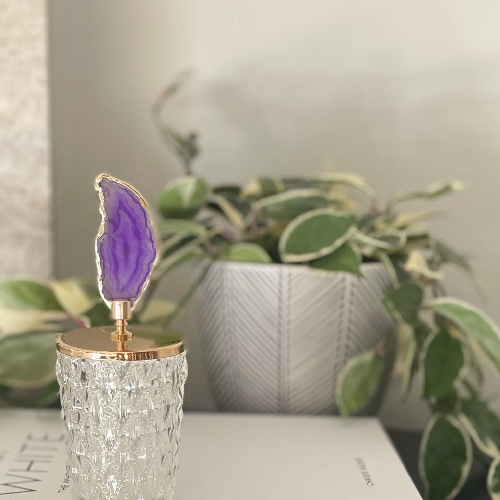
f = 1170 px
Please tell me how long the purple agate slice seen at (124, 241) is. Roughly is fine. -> 0.06 meters
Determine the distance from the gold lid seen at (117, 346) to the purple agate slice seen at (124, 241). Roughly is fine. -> 0.06 meters
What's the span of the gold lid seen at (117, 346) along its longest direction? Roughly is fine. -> 0.07 meters
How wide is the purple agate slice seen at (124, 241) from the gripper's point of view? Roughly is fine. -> 0.03 meters
